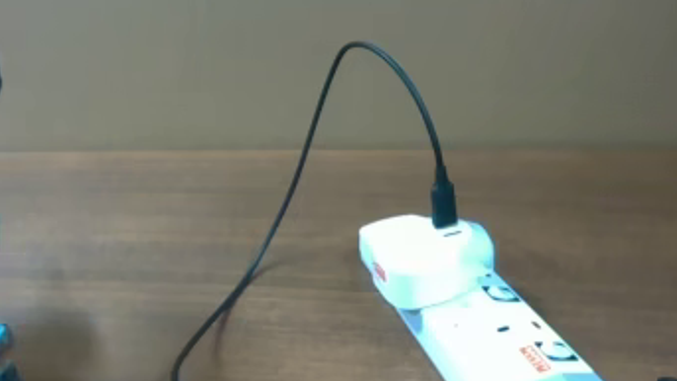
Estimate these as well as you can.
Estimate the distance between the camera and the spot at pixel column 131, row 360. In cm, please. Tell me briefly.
Approximately 38.6 cm.
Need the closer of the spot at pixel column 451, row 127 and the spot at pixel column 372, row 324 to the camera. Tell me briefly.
The spot at pixel column 372, row 324.
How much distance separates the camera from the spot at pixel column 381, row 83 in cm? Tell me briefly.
About 61.9 cm.
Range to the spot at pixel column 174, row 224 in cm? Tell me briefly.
That's 53.3 cm.
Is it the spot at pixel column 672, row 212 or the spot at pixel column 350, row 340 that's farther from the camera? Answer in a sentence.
The more distant is the spot at pixel column 672, row 212.
